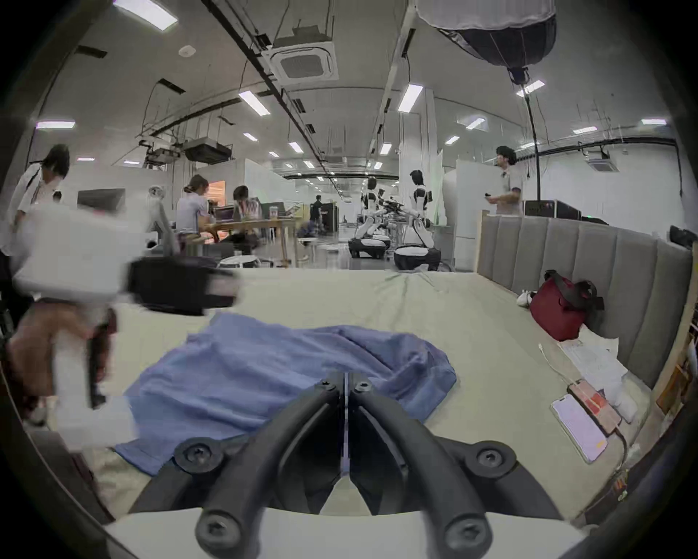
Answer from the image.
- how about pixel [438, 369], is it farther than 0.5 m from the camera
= no
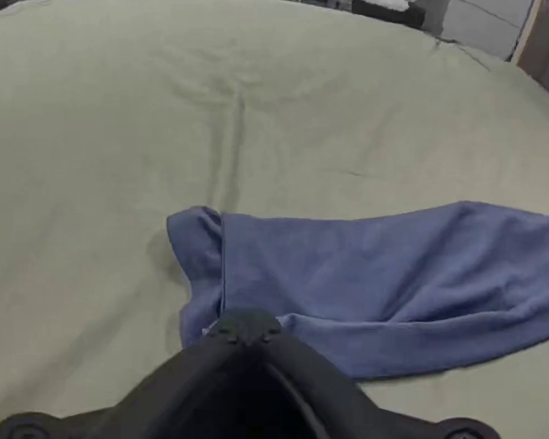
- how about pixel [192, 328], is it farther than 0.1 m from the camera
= yes
